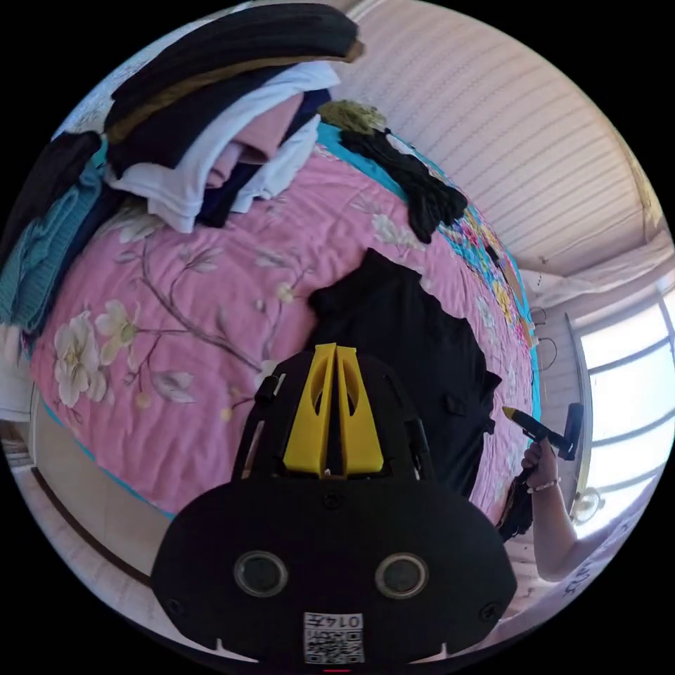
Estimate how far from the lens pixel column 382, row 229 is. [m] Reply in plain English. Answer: 0.389 m, roughly.
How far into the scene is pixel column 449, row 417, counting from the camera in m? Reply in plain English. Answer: I'd estimate 0.343 m.
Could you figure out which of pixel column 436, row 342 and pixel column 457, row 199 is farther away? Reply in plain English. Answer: Pixel column 457, row 199 is further.
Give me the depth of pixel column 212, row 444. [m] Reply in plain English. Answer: Looks like 0.170 m.
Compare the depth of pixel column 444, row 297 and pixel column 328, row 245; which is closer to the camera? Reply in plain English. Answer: Pixel column 328, row 245 is nearer the lens.
